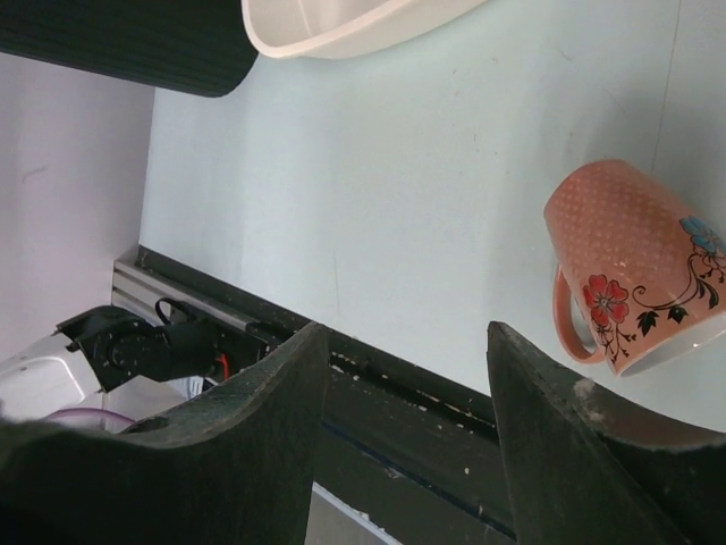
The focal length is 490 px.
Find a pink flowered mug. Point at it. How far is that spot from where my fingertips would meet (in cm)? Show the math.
Where the fingertips would meet: at (407, 331), depth ≈ 14.9 cm
Pink flowered mug: at (650, 267), depth ≈ 22.3 cm
Forward = object depth − fingertip depth = 22.3 − 14.9 = 7.4 cm
Right of the fingertips ≈ 11.1 cm
Down from the fingertips ≈ -2.0 cm
Total distance = √(forward² + right² + down²) = √(7.4² + 11.1² + (-2.0)²) = 13.5 cm
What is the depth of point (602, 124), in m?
0.310
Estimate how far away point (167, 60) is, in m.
0.493
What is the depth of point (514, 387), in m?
0.108
